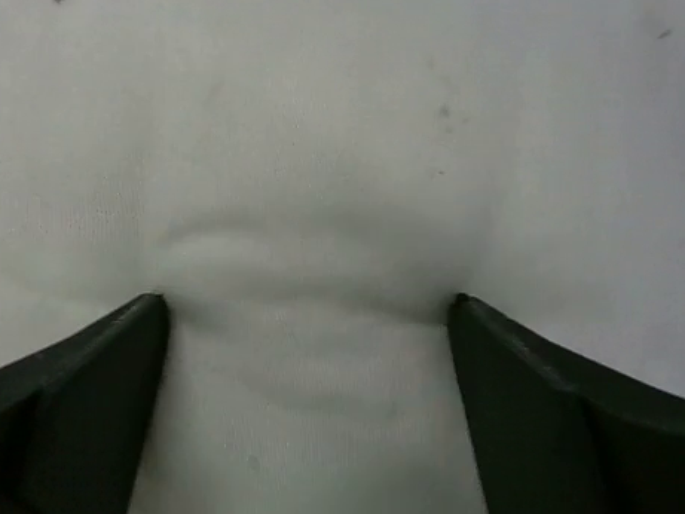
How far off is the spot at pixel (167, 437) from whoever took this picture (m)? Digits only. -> 0.165
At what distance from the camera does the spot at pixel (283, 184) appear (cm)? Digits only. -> 16.7
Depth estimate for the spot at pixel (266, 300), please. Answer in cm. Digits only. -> 16.8
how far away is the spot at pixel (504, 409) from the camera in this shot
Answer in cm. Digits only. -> 11.1
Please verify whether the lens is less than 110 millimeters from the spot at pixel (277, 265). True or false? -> False
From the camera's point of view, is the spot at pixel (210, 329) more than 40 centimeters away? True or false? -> False
